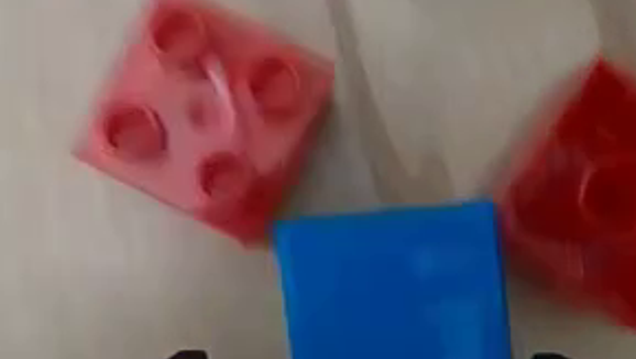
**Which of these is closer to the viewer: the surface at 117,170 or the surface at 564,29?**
surface at 117,170

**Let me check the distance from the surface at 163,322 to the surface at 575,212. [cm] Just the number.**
7.6

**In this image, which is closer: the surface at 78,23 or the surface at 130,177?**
surface at 130,177

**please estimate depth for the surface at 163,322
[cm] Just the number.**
13.2

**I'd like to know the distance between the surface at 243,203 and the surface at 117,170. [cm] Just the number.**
2.1

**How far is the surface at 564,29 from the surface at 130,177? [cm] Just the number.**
8.7

